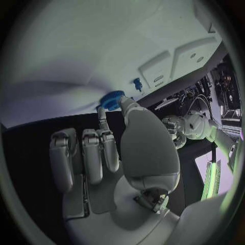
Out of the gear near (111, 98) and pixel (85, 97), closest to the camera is pixel (85, 97).
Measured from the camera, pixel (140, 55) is 0.066 m away.
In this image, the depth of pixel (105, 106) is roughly 0.156 m.
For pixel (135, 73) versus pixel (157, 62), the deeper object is pixel (135, 73).
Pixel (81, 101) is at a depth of 0.116 m.
